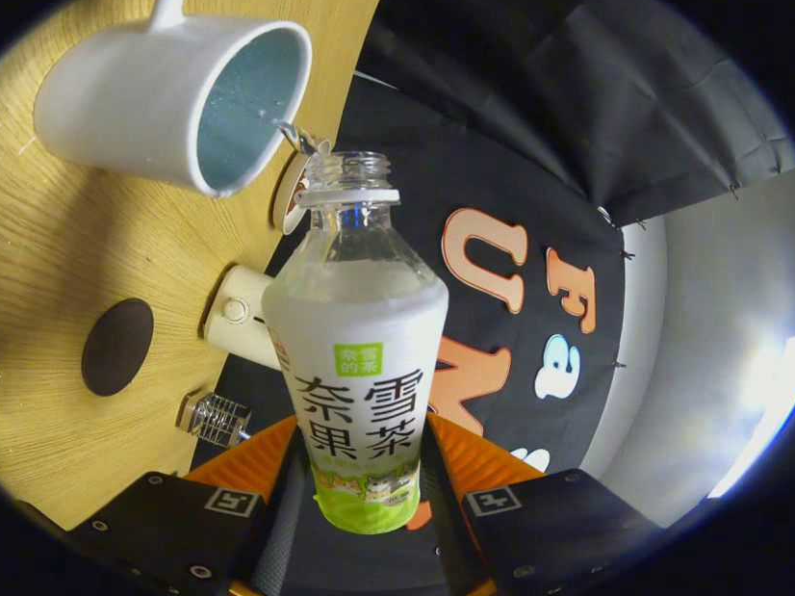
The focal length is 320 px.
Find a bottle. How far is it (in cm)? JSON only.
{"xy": [358, 349], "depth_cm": 8.0}
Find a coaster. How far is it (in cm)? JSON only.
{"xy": [117, 347], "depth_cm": 18.3}
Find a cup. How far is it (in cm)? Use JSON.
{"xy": [175, 99], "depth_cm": 4.0}
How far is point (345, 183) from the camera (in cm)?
8.7
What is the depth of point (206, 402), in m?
0.39
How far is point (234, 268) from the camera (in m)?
0.37
